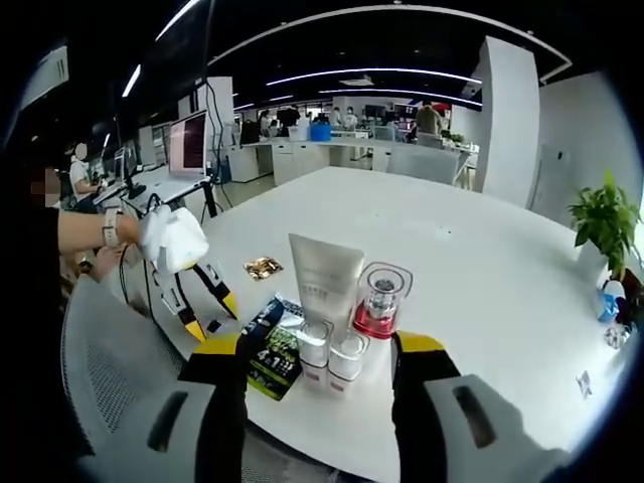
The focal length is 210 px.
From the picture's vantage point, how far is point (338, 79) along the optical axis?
4.435 metres

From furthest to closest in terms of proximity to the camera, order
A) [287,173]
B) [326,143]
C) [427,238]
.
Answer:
[287,173] > [326,143] > [427,238]

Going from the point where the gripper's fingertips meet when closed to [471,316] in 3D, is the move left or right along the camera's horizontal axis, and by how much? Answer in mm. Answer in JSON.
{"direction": "right", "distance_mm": 247}

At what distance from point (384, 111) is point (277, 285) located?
528.8cm

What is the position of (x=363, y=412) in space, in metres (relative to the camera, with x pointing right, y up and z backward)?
(0.050, -0.195, -0.181)

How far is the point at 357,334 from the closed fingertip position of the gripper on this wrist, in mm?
39

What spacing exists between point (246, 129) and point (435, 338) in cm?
383.7

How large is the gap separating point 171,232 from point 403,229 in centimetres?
51.7

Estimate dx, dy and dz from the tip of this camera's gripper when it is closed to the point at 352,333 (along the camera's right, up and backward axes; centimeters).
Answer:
(1.5, -1.8, -3.0)

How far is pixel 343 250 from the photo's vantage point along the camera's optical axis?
146 millimetres

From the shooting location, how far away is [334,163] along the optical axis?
2990 mm

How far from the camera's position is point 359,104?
15.519 feet

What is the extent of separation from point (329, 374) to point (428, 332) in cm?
18.7

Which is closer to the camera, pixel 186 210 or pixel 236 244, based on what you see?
pixel 186 210

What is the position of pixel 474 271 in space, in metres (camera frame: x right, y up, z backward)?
(0.341, -0.065, -0.374)

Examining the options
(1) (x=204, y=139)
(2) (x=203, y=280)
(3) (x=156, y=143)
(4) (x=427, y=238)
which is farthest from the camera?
(3) (x=156, y=143)

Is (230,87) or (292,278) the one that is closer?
(292,278)

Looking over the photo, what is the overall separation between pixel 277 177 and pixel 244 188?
1.917ft

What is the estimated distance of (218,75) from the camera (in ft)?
10.988

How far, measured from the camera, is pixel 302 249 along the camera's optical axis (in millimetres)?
160

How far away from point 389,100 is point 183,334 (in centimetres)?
605.1

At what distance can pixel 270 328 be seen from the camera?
29.0 cm

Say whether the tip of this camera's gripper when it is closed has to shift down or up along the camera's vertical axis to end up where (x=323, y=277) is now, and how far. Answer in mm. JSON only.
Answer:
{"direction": "up", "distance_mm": 28}

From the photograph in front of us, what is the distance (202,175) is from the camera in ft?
1.965

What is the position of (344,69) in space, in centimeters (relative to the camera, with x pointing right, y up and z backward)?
(56.6, 395.4, -367.1)

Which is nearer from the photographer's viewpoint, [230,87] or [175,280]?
[175,280]

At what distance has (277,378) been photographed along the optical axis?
8.67 inches
